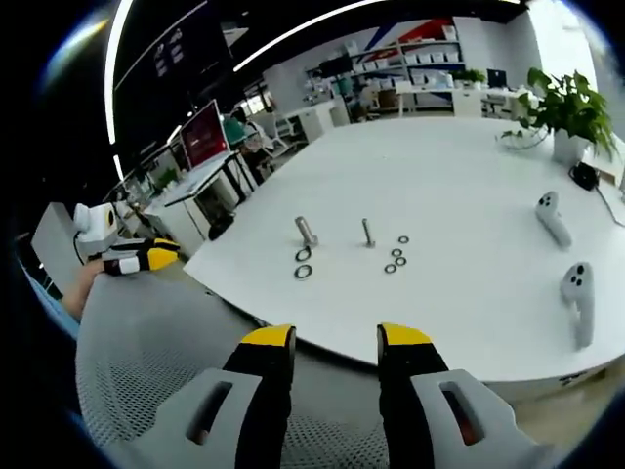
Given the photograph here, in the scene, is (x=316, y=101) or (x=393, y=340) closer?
(x=393, y=340)

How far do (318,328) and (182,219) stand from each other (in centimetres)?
206.2

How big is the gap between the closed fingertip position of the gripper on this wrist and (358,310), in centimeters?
16.7

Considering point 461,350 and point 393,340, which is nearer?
point 393,340

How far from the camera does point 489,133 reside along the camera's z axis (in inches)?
23.08

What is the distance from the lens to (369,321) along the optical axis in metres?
0.262

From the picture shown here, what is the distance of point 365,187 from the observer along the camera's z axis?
529 mm

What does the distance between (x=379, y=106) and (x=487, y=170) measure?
5081 mm

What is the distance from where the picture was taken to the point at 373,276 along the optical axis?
1.044 feet

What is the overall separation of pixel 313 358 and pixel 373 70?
20.251ft

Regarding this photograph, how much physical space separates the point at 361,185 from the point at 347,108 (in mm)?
4007

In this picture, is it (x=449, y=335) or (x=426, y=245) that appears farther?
(x=426, y=245)

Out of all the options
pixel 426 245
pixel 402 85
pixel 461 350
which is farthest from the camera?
pixel 402 85

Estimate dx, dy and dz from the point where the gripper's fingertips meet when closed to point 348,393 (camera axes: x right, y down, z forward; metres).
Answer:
(0.013, 0.139, 0.068)

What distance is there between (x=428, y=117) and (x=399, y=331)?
1.188 metres

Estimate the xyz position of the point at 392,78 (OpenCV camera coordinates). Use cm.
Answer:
(168.4, -408.4, 410.9)

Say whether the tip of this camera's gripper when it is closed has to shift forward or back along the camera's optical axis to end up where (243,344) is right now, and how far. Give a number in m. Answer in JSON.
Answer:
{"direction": "back", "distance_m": 0.047}

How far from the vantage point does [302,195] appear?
60.8 centimetres

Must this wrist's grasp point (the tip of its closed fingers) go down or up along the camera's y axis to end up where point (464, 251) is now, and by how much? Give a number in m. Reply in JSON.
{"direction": "up", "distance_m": 0.026}

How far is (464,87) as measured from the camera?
1.995 meters

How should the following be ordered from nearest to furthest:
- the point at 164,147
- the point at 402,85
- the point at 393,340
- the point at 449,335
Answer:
the point at 393,340, the point at 449,335, the point at 402,85, the point at 164,147

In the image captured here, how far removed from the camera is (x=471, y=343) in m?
0.183

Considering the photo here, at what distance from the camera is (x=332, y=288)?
12.85 inches

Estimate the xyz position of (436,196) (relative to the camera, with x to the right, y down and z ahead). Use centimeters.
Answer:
(24.0, -8.2, 41.0)

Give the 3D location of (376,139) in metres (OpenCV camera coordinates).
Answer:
(0.210, -0.411, 0.813)

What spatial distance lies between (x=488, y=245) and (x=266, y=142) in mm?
2761

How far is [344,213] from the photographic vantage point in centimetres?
47.2
